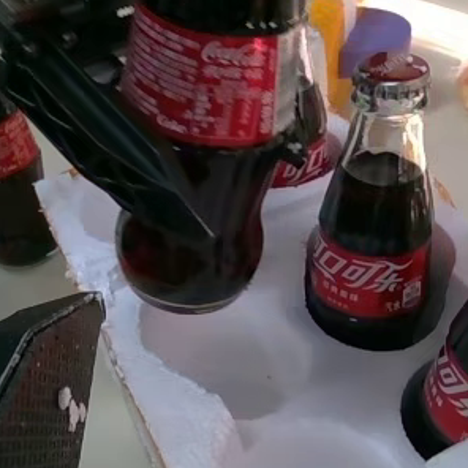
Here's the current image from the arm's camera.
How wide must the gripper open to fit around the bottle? Around 4.4 centimetres across.
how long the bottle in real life 12.5 centimetres, roughly.
